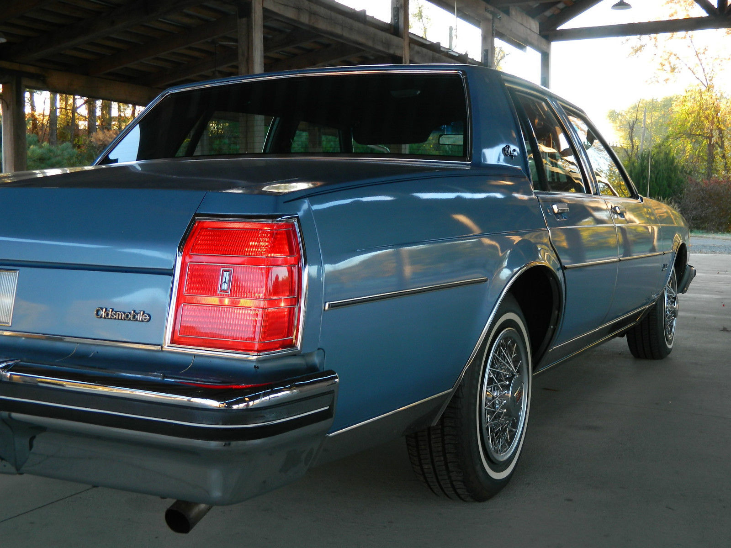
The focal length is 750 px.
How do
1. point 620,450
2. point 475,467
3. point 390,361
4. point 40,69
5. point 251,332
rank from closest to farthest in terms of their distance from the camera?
point 251,332 → point 390,361 → point 475,467 → point 620,450 → point 40,69

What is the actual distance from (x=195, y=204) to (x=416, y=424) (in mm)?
937

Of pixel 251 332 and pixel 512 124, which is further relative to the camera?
pixel 512 124

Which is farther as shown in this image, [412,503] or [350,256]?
[412,503]

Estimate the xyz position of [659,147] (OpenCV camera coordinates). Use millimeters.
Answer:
(9522, -4098, 24406)

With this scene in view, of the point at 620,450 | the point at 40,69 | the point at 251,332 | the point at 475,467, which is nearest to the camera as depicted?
the point at 251,332

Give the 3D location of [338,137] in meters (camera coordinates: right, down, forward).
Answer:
(-0.10, -0.52, 2.86)

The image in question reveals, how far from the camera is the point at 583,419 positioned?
3574 mm

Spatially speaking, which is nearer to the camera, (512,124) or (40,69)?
(512,124)

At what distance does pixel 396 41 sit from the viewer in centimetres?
1073

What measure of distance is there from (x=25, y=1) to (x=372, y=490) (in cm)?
922

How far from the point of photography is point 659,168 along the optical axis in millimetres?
23594

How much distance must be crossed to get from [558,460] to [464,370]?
3.03ft

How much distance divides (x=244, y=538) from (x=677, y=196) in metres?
23.8

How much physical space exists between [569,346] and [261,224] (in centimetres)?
197

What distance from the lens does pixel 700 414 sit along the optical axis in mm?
3674

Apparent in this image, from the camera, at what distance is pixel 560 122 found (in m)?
3.41

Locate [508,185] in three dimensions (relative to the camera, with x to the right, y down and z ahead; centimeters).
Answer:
(49, -30, 259)

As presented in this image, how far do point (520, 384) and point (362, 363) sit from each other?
46.0 inches

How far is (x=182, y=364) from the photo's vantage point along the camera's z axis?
5.45 feet

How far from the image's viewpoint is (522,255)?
2539mm

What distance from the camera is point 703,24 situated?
13.7 metres

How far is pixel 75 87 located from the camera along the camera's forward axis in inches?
522
